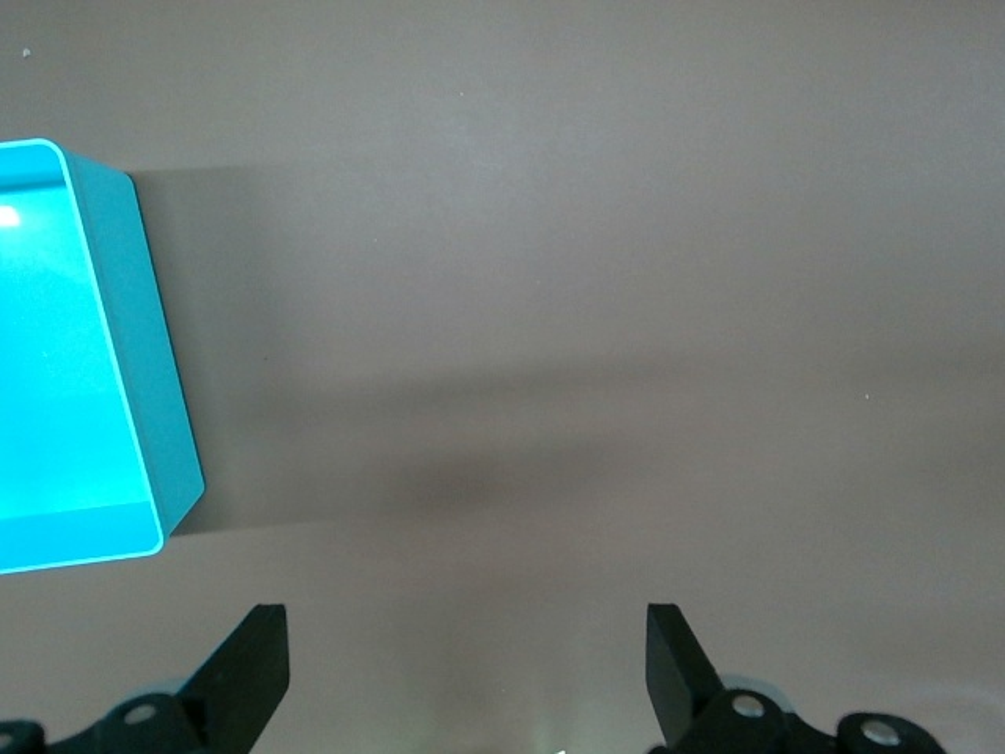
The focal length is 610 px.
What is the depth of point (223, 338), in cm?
55.5
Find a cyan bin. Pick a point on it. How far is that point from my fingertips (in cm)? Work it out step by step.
Where the fingertips would meet: at (469, 614), depth ~ 16.4 cm
Cyan bin: at (99, 462), depth ~ 57.9 cm
Forward = object depth - fingertip depth = 57.9 - 16.4 = 41.5 cm
Right of the fingertips ~ -38.1 cm
Down from the fingertips ~ 1.3 cm
Straight-line distance = sqrt(forward**2 + right**2 + down**2) = sqrt(41.5**2 + (-38.1)**2 + 1.3**2) = 56.4 cm
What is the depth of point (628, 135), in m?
0.527
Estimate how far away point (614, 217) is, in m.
0.543
